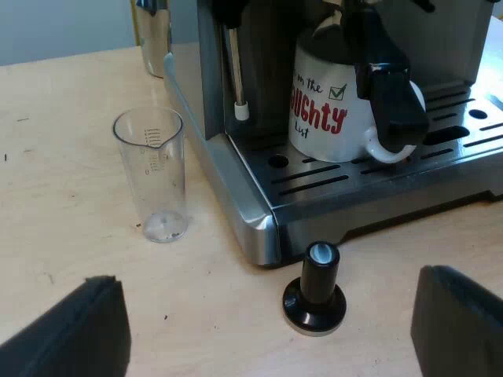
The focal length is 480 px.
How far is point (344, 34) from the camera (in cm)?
31.7
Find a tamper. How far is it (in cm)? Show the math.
Position in the image: (313, 298)
Opposite edges: (285, 288), (339, 288)
Size in the image = 339 − 285 = 54 px
Physical size ≈ 4.3 cm
Depth = focal length × physical size / size in the image = 480 × 4.3 / 54 = 38.2 cm
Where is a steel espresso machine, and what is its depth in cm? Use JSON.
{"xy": [285, 199], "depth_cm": 38.8}
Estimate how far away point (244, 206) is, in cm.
38.7
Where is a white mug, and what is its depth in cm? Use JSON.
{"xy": [332, 129], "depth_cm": 39.6}
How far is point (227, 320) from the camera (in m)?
0.369
